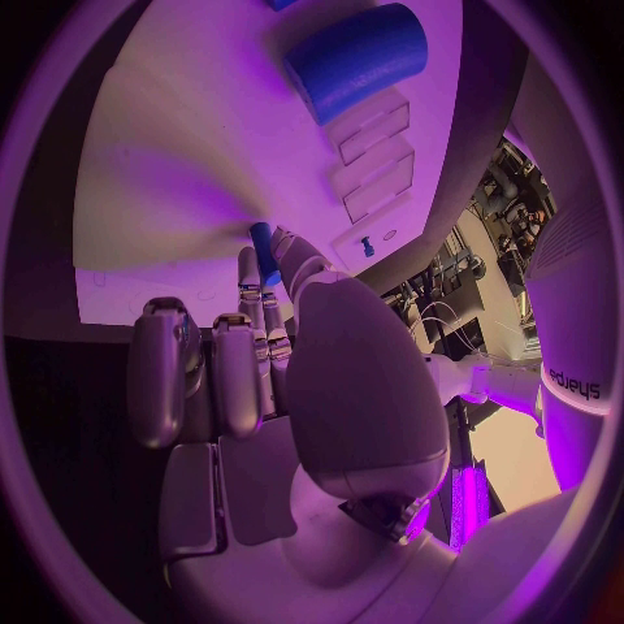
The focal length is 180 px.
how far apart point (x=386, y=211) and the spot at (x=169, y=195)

Roughly 0.206m.

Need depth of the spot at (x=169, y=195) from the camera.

I'd say 0.078m.

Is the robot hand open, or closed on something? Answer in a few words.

Closed on something, with its fingertips.

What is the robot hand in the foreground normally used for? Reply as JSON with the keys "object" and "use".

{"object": "robot hand", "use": "grasping and handling objects"}

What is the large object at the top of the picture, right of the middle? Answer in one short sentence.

It is a thick blue cylinder.

